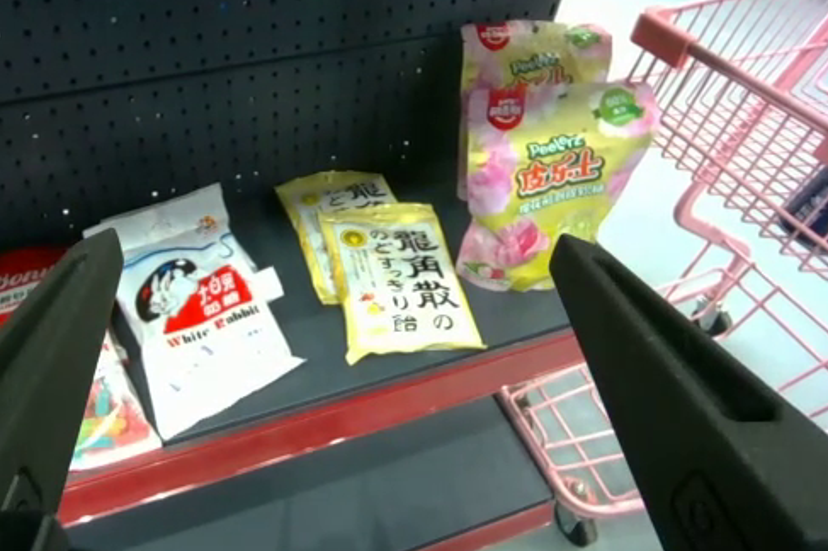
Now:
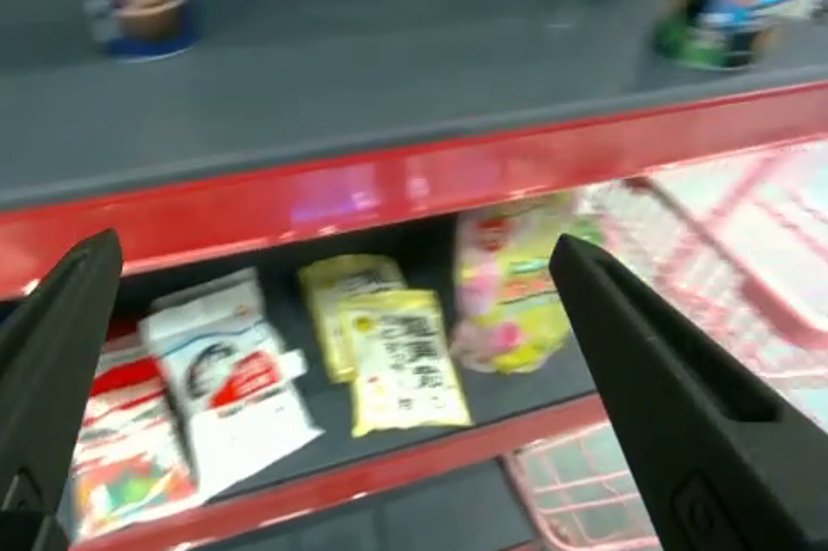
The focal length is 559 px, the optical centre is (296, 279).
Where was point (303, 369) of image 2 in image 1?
[281, 292]
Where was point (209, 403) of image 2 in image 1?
[166, 327]
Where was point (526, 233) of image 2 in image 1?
[546, 106]
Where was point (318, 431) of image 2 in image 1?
[300, 359]
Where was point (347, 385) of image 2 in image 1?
[337, 306]
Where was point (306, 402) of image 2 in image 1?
[283, 328]
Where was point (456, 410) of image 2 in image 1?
[466, 331]
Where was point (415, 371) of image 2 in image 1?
[416, 287]
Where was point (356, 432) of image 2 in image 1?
[350, 357]
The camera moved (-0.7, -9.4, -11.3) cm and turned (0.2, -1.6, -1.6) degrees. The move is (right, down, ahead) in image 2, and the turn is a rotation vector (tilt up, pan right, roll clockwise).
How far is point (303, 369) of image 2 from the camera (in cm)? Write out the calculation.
Same point in image 1: (281, 292)
Lens distortion: small
With the camera's turn undone = (281, 292) rotated by (-0.2, 1.6, 1.6) degrees = (296, 294)
Parallax in y = 294 - 369 = -75 px
Pixels from centre = 294 - 279 = 15 px
Depth = (focal length × move down - pixels from centre × move ahead) / parallax = (559 × (-9.4) - 15 × (-11.3)) / (-75) = (-5254.6 - (-169.5)) / (-75) = -5085.1 / (-75) = 67.8 cm
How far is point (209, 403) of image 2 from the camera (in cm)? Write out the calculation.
Same point in image 1: (166, 327)
Lens distortion: small
With the camera's turn undone = (166, 327) rotated by (-0.2, 1.6, 1.6) degrees = (181, 325)
Parallax in y = 325 - 403 = -78 px
Pixels from centre = 325 - 279 = 46 px
Depth = (focal length × move down - pixels from centre × move ahead) / parallax = (559 × (-9.4) - 46 × (-11.3)) / (-78) = (-5254.6 - (-519.8)) / (-78) = -4734.8 / (-78) = 60.7 cm
